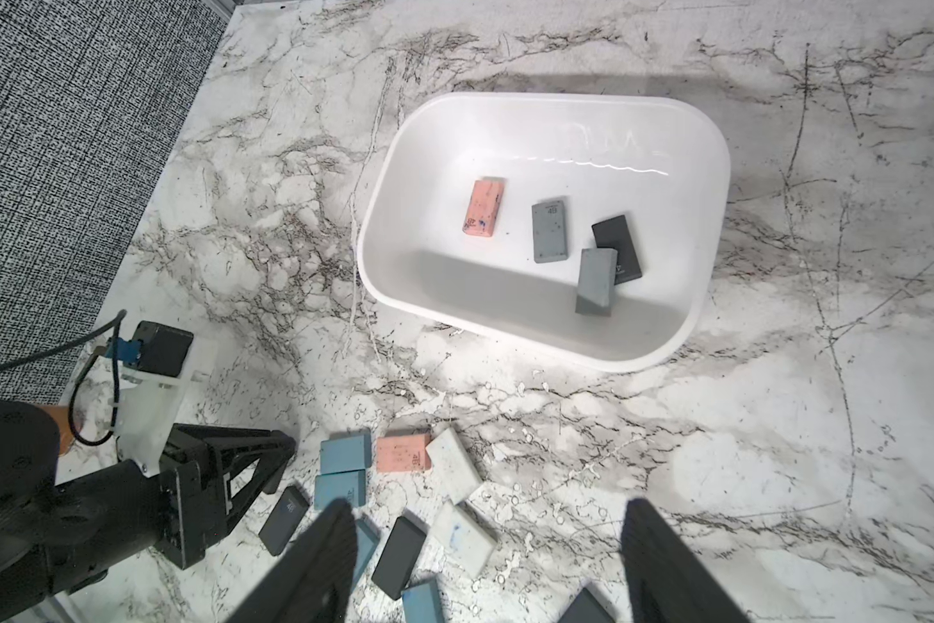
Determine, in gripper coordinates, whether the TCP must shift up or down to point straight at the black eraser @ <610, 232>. down
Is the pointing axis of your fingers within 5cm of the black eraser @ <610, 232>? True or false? false
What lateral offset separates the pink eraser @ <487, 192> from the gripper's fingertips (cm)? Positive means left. 0.6
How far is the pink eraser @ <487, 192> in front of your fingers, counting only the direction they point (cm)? 30.4
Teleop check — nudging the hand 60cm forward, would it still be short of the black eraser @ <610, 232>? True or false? false
